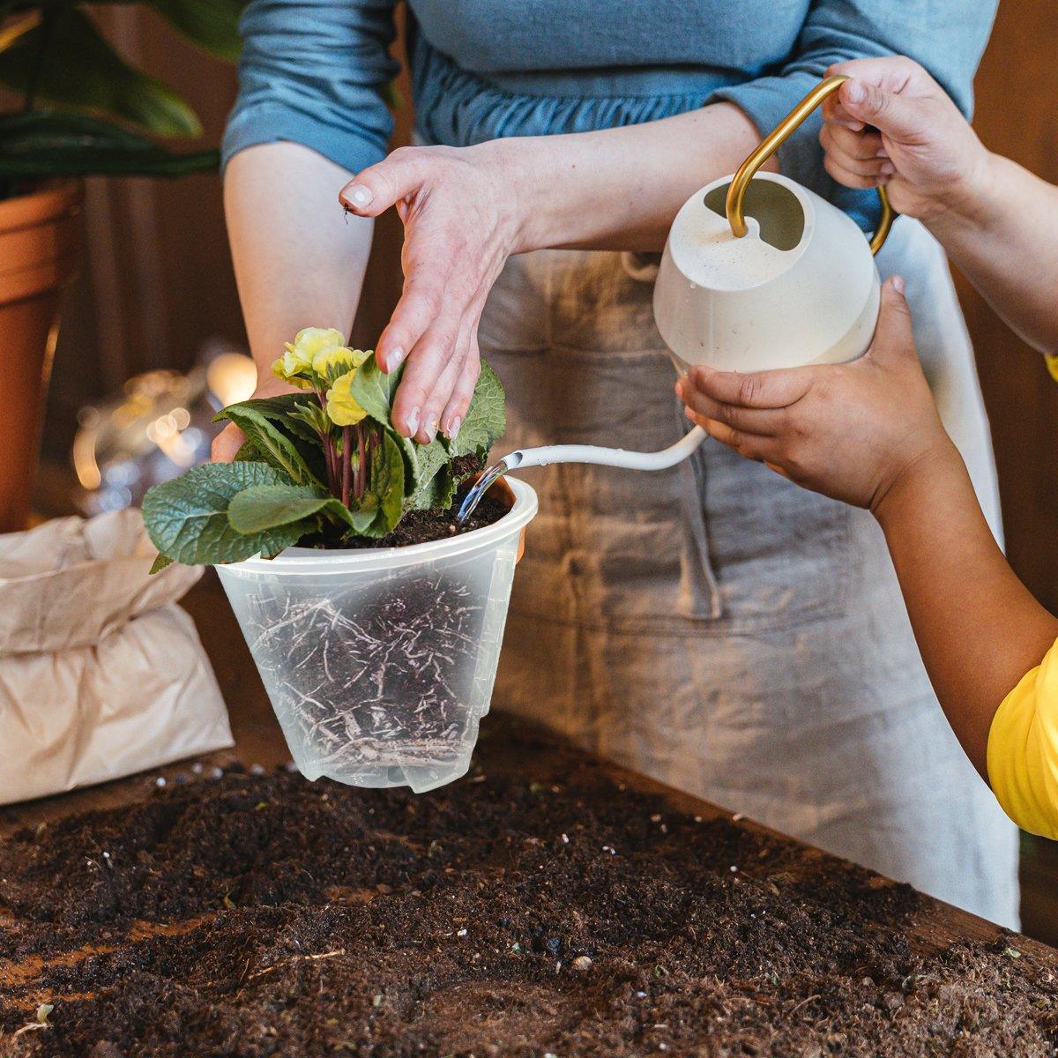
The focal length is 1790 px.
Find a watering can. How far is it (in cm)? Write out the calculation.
Position in the image: (750, 289)
Opposite edges: (458, 517), (883, 187)
Size in the image = √((883 - 458)² + (517 - 187)²) = 538 px
Actual size ≈ 27.9 cm
Depth = focal length × actual size / size in the image = 1790 × 27.9 / 538 = 92.8 cm
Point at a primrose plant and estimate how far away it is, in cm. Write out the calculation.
Position in the image: (317, 464)
Opposite edges: (149, 527), (502, 391)
Size in the image = √((502 - 149)² + (527 - 391)²) = 378 px
Actual size ≈ 17.3 cm
Depth = focal length × actual size / size in the image = 1790 × 17.3 / 378 = 81.9 cm
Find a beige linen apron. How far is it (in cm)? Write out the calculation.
Position in the image: (734, 593)
Opposite edges: (512, 260), (1004, 921)
Size in the image = √((1004 - 512)² + (921 - 260)²) = 824 px
Actual size ≈ 54.6 cm
Depth = focal length × actual size / size in the image = 1790 × 54.6 / 824 = 118.6 cm
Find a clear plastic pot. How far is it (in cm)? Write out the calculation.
Position in the image: (382, 650)
Opposite edges: (277, 716), (534, 513)
Size in the image = √((534 - 277)² + (716 - 513)²) = 328 px
Actual size ≈ 15.2 cm
Depth = focal length × actual size / size in the image = 1790 × 15.2 / 328 = 83.0 cm
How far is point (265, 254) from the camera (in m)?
1.057
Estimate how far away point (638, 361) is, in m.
1.150
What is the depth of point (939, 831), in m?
1.184
